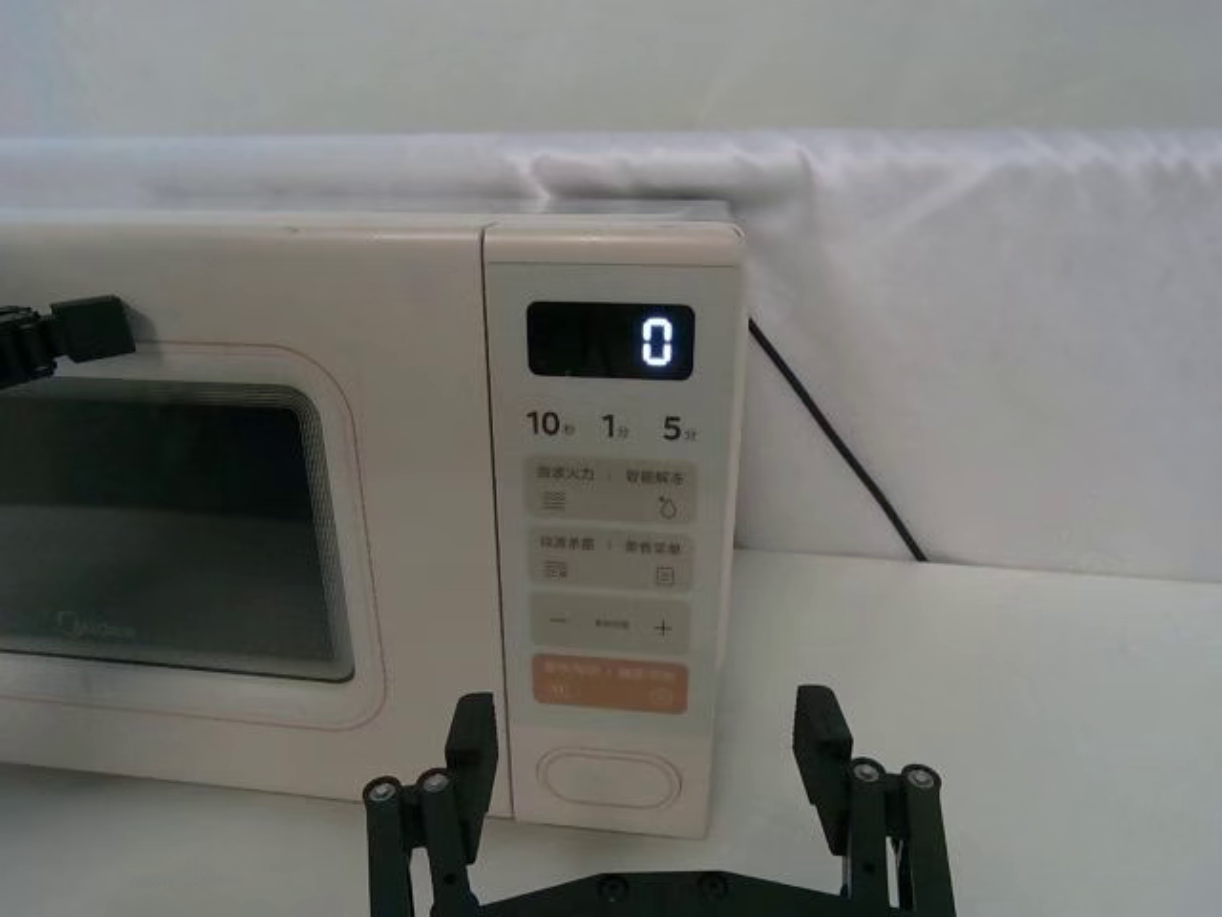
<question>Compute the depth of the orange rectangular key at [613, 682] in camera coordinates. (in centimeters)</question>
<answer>around 27.6 cm</answer>
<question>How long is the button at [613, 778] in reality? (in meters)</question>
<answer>around 0.056 m</answer>
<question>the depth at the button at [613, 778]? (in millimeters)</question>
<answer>around 292 mm</answer>
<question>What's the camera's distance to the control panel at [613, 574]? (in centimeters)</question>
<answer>around 25.9 cm</answer>
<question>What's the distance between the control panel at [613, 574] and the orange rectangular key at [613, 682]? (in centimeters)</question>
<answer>around 4.5 cm</answer>
